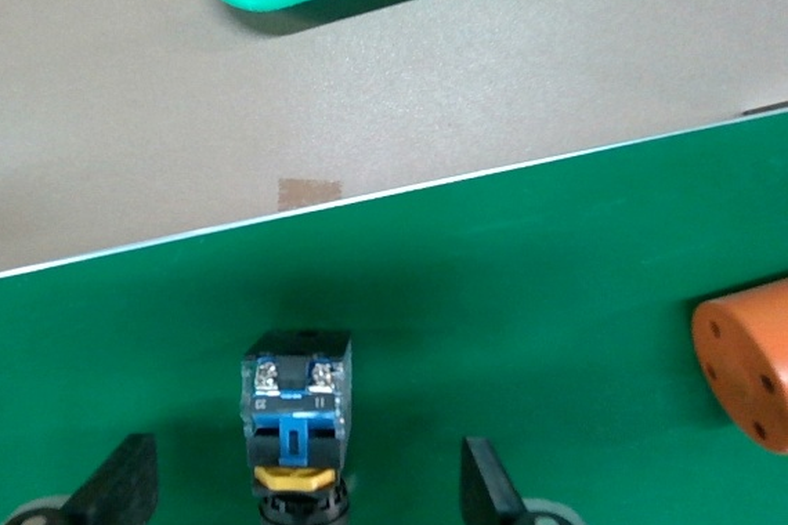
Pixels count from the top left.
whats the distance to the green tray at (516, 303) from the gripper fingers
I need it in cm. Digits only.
8.0
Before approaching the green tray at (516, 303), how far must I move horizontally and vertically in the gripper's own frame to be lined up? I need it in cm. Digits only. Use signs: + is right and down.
[6.5, -4.4]
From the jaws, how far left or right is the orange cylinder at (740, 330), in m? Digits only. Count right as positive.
0.118
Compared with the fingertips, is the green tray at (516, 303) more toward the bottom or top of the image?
top
